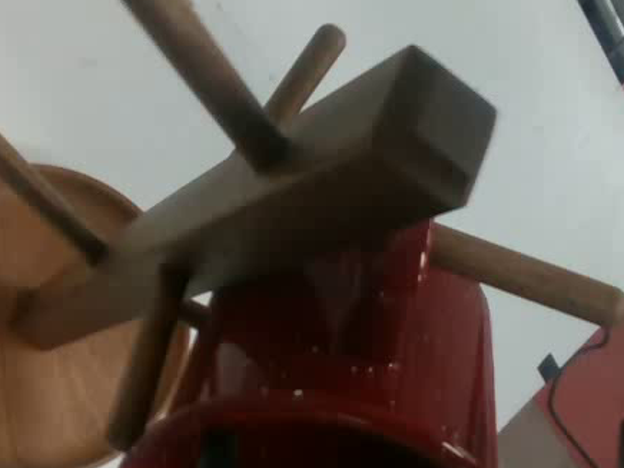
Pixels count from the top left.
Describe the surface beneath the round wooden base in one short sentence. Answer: It is a plain, whitish surface.
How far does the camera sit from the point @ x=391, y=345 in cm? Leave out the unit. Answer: 20.3
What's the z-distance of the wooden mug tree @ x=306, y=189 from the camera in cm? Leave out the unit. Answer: 16.8
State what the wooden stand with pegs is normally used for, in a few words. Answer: Hanging mugs
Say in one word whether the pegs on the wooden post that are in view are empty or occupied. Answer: Empty
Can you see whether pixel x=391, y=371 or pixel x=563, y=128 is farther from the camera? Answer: pixel x=563, y=128
